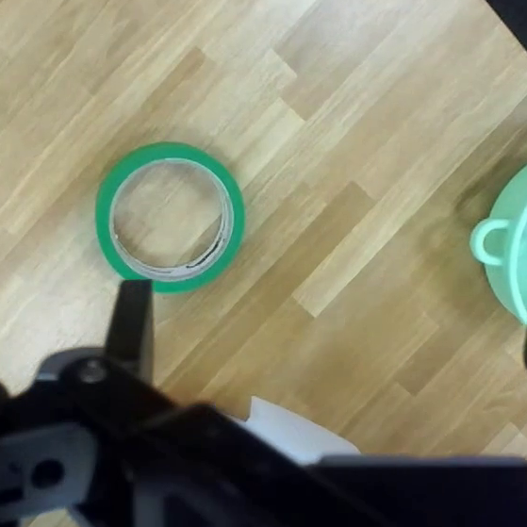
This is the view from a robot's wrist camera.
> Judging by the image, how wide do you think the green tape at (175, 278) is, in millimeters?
98 mm
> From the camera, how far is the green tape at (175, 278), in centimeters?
46.6 cm
